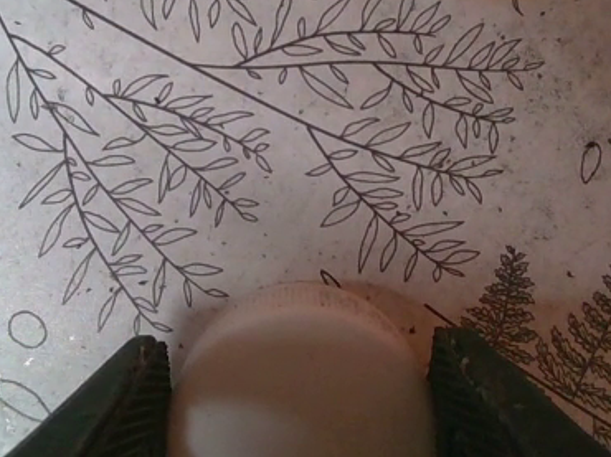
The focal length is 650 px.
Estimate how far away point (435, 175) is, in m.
0.101
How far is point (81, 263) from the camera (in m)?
0.101
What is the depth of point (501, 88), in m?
0.101
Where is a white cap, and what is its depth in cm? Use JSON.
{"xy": [301, 416], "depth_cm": 8.6}
